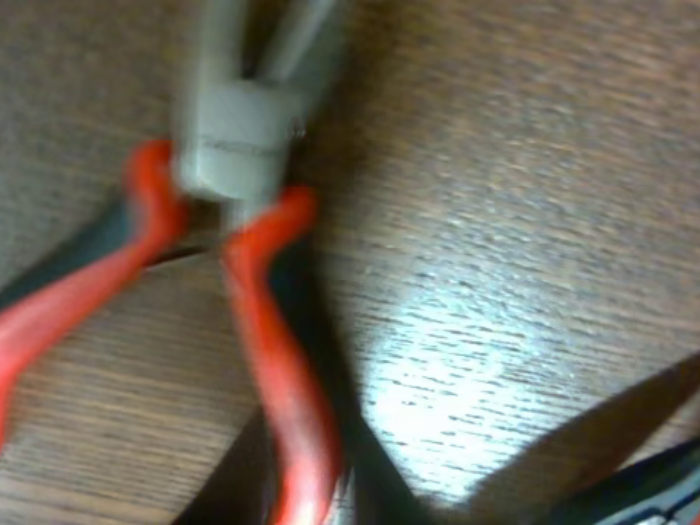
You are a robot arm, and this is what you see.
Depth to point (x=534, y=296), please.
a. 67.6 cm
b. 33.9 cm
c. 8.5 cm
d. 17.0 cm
c
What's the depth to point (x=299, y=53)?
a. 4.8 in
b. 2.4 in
b
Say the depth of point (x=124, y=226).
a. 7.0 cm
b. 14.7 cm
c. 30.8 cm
a
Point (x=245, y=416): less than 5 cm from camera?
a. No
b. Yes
a
